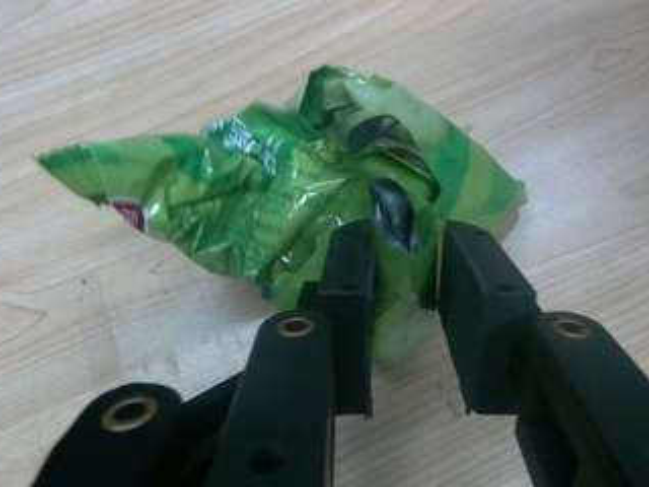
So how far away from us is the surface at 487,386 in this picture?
Depth: 7.9cm.

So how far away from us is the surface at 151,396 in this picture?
Depth: 6.3cm.

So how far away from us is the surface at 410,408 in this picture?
Depth: 13.1cm.

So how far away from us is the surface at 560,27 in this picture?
Depth: 18.7cm.

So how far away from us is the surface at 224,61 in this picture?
Depth: 20.3cm.

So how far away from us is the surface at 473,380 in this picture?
Depth: 8.0cm.

